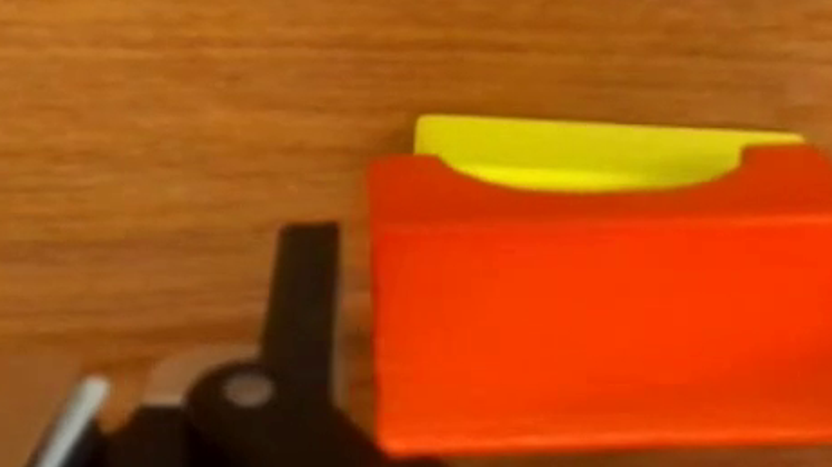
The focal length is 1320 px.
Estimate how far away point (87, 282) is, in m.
0.221
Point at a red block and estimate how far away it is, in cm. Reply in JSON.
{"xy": [632, 329], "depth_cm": 15.4}
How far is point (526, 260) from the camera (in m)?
0.152
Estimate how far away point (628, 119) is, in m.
0.214
